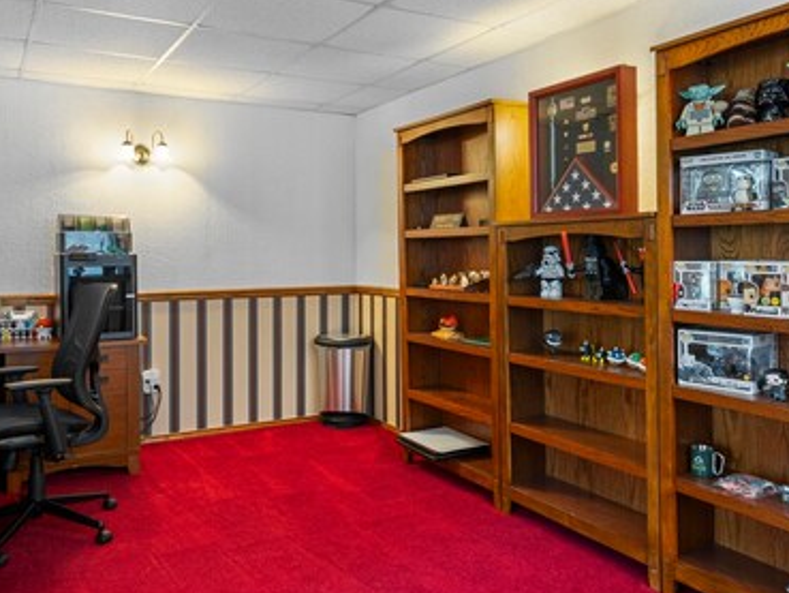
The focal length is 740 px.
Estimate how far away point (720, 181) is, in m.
2.773
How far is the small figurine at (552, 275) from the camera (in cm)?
367.6
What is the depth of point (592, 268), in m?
3.479
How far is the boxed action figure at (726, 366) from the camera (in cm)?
278.3
